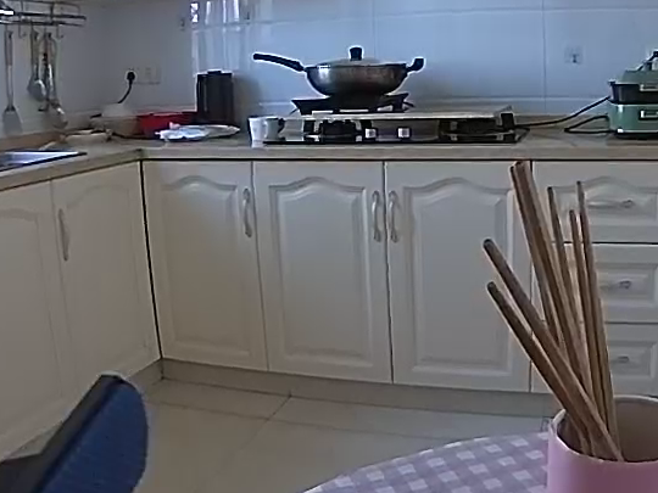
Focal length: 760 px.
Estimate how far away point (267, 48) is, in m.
2.69
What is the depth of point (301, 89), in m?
2.66
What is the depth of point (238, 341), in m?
2.27
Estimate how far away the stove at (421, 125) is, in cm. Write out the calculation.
Physical size ≈ 71.1 cm
Endpoints: (288, 125), (518, 125)
Size in pixels = 518 - 288 = 230 px
Depth = focal length * physical size / size in pixels = 760 * 71.1 / 230 = 234.9 cm
